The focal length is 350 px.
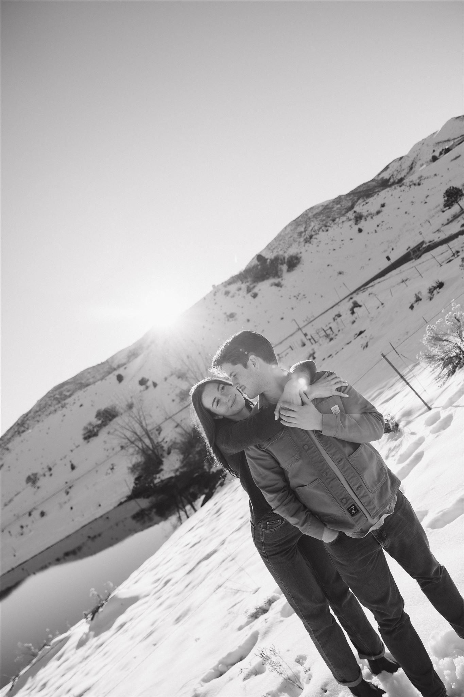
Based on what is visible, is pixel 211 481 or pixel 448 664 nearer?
pixel 448 664

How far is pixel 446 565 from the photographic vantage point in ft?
7.98

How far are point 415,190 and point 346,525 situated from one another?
1725 inches

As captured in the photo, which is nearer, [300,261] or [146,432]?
[146,432]

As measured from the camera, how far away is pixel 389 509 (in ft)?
5.90

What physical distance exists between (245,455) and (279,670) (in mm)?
1916

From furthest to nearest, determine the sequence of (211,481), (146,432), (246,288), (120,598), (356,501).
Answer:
(246,288) → (146,432) → (211,481) → (120,598) → (356,501)

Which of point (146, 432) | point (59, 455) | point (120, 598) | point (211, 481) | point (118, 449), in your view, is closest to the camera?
point (120, 598)

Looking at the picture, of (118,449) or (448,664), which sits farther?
(118,449)

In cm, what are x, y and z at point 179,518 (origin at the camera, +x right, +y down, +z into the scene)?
(-207, 676, 1387)

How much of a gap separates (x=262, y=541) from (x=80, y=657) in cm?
593

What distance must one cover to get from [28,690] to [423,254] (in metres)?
24.0

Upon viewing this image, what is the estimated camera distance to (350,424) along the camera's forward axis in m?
1.67

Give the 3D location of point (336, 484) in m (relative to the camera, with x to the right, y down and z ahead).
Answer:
(0.54, 0.70, 1.79)

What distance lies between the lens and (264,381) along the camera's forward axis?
1797 mm

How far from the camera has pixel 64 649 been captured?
263 inches

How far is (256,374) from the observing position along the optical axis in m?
1.78

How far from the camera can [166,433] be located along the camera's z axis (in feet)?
83.1

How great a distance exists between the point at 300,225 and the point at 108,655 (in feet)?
186

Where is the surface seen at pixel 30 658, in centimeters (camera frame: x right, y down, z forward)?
(-506, 777, 877)

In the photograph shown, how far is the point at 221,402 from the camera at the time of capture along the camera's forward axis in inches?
80.4

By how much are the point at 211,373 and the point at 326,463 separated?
2.94 feet

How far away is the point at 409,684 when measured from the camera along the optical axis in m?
2.04
